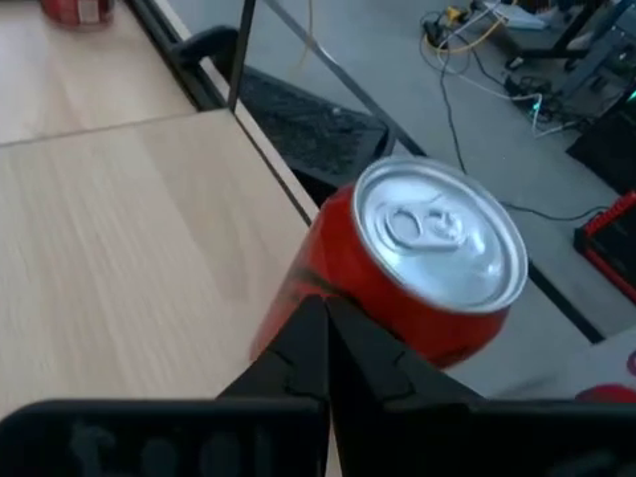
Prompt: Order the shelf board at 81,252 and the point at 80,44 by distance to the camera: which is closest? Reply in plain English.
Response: Between the shelf board at 81,252 and the point at 80,44, the one more in the foreground is the shelf board at 81,252.

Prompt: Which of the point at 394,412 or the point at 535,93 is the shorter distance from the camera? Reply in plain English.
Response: Between the point at 394,412 and the point at 535,93, the lens is nearest to the point at 394,412.

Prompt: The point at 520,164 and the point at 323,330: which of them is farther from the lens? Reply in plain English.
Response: In this photo, of the point at 520,164 and the point at 323,330, the more distant one is the point at 520,164.

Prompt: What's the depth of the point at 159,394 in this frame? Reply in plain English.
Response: The depth of the point at 159,394 is 185 mm.

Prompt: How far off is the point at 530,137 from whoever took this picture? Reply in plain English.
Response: The point at 530,137 has a depth from the camera of 2283 mm.

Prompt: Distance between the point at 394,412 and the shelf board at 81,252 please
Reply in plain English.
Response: A string stretched from the point at 394,412 to the shelf board at 81,252 would measure 205 mm.

